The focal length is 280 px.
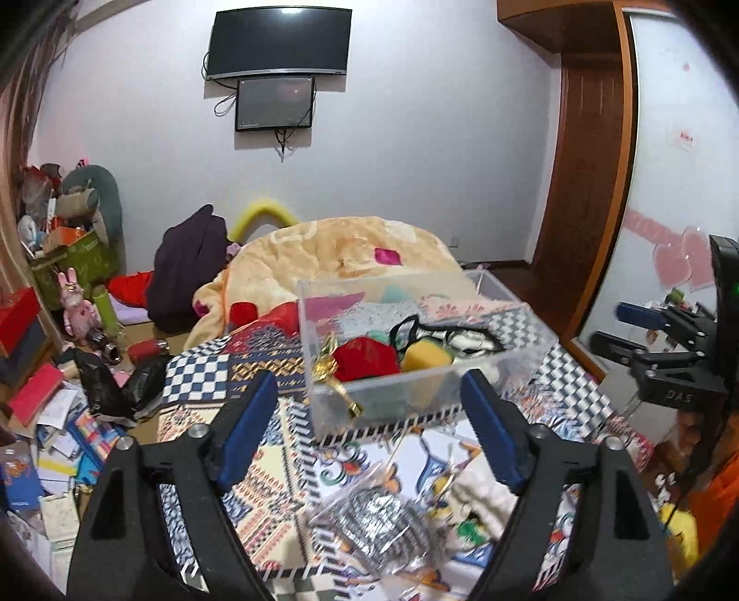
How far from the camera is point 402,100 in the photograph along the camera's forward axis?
1343 millimetres

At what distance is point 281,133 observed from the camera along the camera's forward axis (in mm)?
1259

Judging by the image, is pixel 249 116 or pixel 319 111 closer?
pixel 249 116

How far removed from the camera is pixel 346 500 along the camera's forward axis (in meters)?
0.181

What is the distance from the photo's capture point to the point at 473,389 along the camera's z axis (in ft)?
0.318

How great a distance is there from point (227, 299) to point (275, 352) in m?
0.392

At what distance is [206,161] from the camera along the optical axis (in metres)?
1.192

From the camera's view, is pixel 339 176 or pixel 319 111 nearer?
pixel 319 111

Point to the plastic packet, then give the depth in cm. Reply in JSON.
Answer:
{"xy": [379, 531], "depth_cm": 14.9}

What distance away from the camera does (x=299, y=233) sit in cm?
83.8

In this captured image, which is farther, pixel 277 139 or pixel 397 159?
pixel 397 159

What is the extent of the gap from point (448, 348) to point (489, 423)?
0.254 meters

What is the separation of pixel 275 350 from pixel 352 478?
0.600 ft

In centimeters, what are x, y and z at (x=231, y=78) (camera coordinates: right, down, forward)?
(-71.1, -112.6, 99.9)

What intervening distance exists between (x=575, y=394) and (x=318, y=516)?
32.5 cm

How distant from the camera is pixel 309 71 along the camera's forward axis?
3.496ft

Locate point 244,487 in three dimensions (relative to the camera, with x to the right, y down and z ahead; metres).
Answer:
(-0.106, 0.159, 0.183)

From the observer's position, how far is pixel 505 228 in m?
2.065
